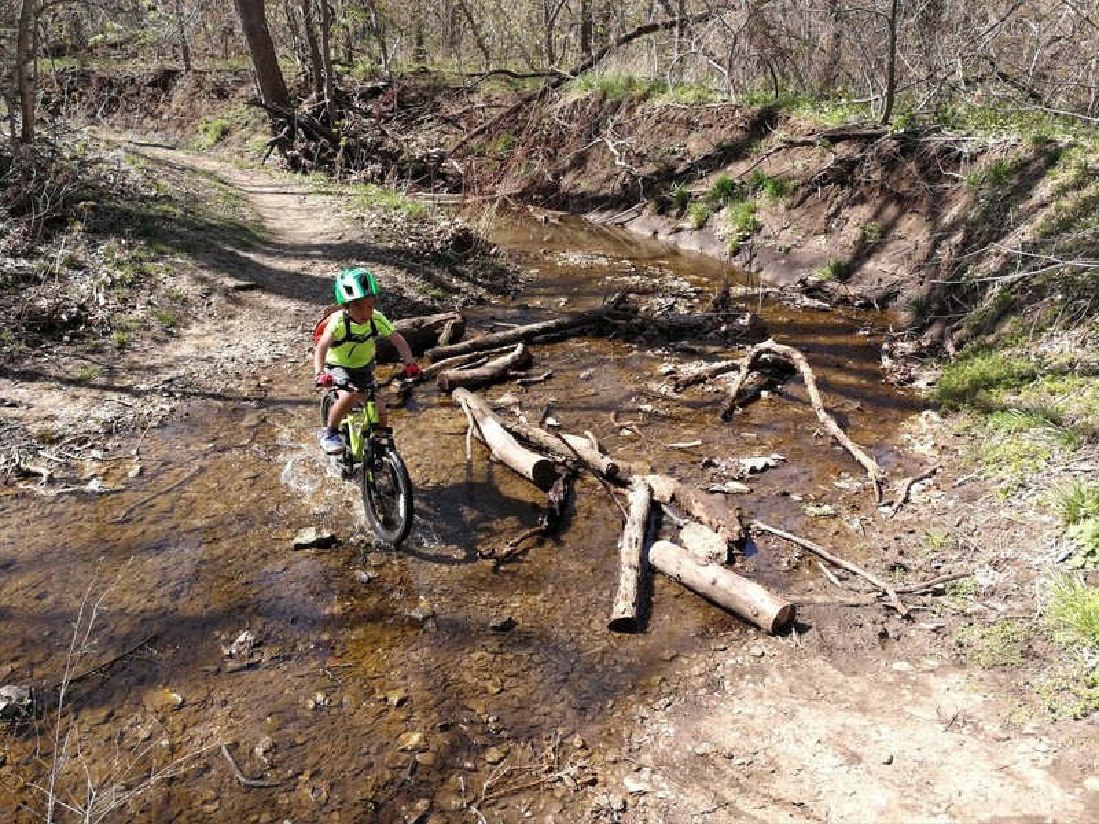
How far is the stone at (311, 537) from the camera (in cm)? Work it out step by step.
Endpoints: (291, 541), (337, 539)
Physical span ≈ 39.3 cm
Apparent span = sqrt((337 - 291)^2 + (541 - 539)^2) = 46 px
Focal length ≈ 730 px
Distance from the camera = focal length * physical span / apparent span = 730 * 39.3 / 46 = 623.7 cm
